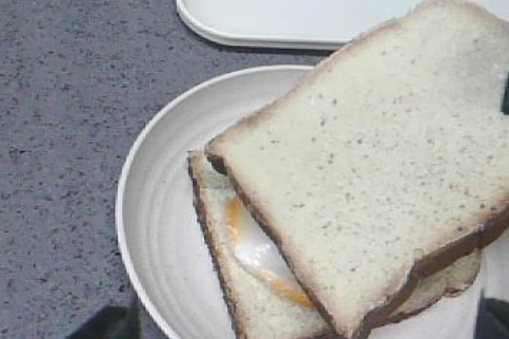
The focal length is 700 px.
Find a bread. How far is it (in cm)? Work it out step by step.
Pixel: (386, 168)
Endpoints: (337, 52), (476, 247)
Apparent span = √((476 − 337)² + (247 − 52)²) = 239 px
Actual span ≈ 10.8 cm
Depth = focal length × actual span / apparent span = 700 × 10.8 / 239 = 31.6 cm
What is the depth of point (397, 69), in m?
0.31
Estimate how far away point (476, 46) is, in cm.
31.2
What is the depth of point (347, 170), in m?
0.30
